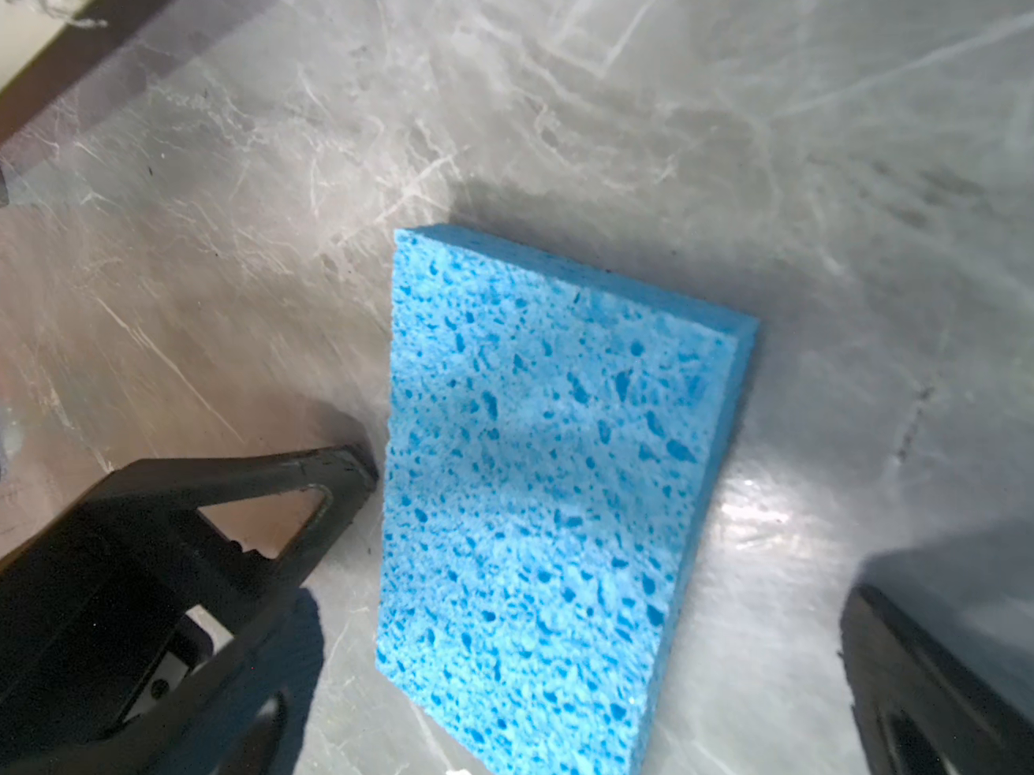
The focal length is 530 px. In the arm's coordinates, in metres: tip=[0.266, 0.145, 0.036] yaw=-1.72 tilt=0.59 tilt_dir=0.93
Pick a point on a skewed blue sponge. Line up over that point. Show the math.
Skewed blue sponge: at (568, 378)
Spot straight below the gripper: (615, 579)
Offset right in the image ~ -0.010 m
Offset up in the image ~ 0.038 m
Image right, in the arm's axes = (cos(yaw), sin(yaw)) = (cos(-1.72), sin(-1.72)) = (-0.149, -0.989)
Image up, in the arm's axes = (-sin(yaw), cos(yaw)) = (0.989, -0.149)
Move = offset right * image right + offset up * image up = -0.010 * (-0.149, -0.989) + 0.038 * (0.989, -0.149) = (0.039, 0.004) m
New position = tip + move = (0.266, 0.145) + (0.039, 0.004) = (0.305, 0.149) m
Length of the move = sqrt(0.039**2 + 0.004**2) = 0.039 m
Lined up before the move (within 0.02 m)? 0.039 >= 0.02, so no
